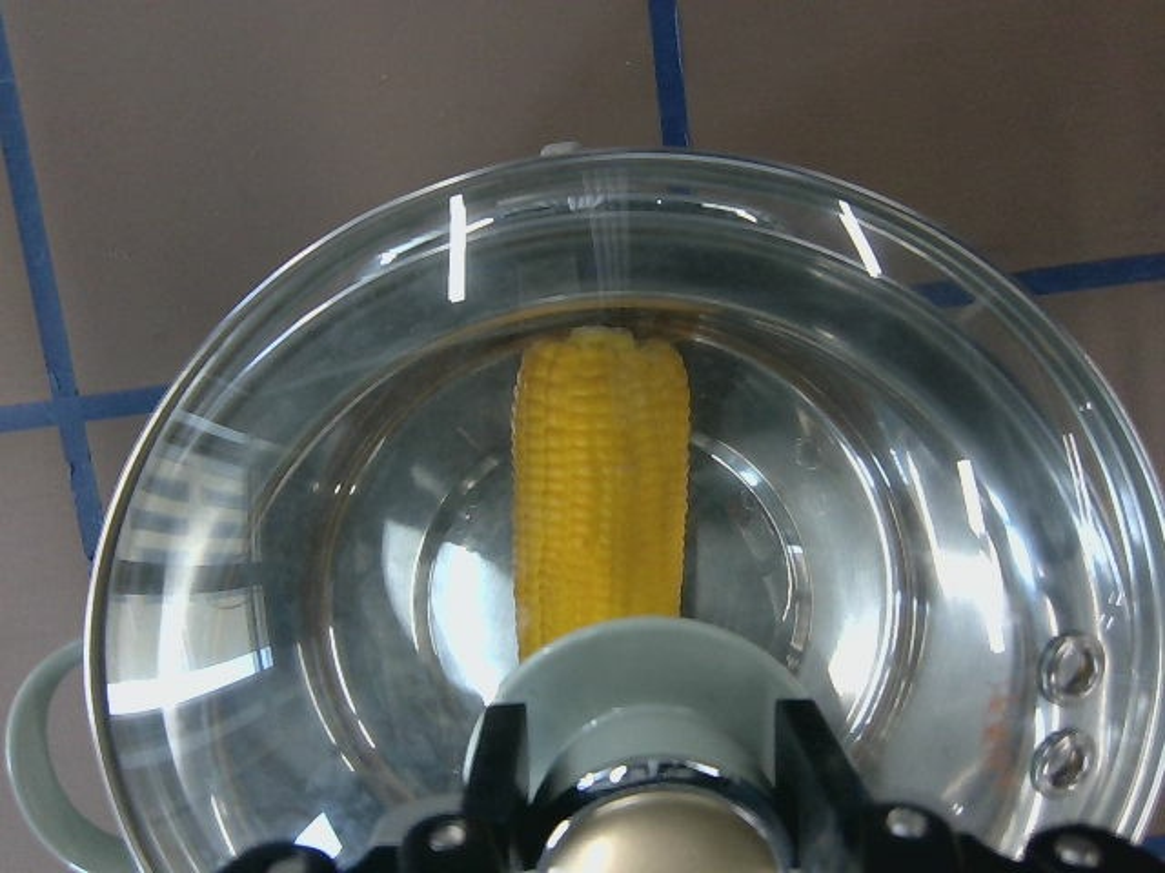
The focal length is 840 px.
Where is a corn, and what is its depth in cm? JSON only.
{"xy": [601, 399], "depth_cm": 22.5}
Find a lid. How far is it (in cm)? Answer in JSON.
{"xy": [350, 573], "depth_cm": 26.5}
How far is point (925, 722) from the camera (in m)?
0.253
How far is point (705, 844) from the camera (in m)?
0.131
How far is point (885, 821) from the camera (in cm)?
11.1
